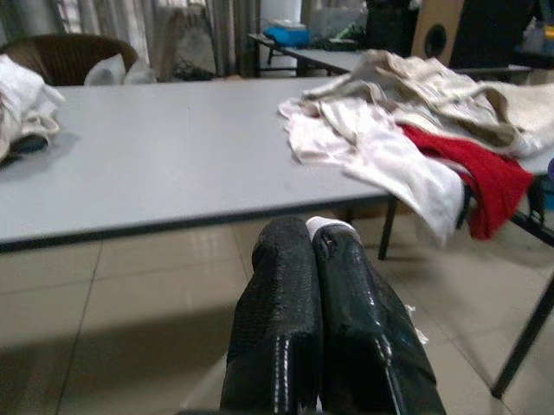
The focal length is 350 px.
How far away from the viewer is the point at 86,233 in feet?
1.08

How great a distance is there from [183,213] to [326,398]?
31.3 cm

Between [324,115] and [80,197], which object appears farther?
[324,115]

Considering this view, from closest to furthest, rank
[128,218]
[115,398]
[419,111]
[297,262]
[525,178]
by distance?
[297,262], [128,218], [525,178], [419,111], [115,398]

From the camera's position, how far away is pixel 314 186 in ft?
1.35

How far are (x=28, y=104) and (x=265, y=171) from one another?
327mm

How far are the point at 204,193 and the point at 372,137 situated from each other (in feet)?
0.78

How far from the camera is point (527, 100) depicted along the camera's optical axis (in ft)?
2.04

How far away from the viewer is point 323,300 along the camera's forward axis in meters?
0.07

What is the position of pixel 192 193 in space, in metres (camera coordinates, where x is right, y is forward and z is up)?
(-0.099, 0.397, 0.017)

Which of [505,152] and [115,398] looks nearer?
[505,152]

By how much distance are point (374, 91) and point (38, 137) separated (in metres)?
0.51

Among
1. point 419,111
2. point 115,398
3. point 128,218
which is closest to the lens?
point 128,218

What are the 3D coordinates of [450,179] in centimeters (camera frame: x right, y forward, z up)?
(19.6, 41.3, 3.4)

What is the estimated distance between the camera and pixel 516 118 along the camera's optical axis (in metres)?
0.55

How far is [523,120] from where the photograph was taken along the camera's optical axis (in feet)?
1.81

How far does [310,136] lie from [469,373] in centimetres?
88.7

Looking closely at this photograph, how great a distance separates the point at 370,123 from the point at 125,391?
0.91 meters

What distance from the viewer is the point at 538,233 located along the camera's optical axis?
751 mm

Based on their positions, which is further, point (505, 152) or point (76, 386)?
point (76, 386)

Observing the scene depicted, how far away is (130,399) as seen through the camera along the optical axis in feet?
3.01

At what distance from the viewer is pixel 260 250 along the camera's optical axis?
3.34 inches

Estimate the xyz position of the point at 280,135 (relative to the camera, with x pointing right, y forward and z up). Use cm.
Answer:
(-0.1, 56.2, 11.6)
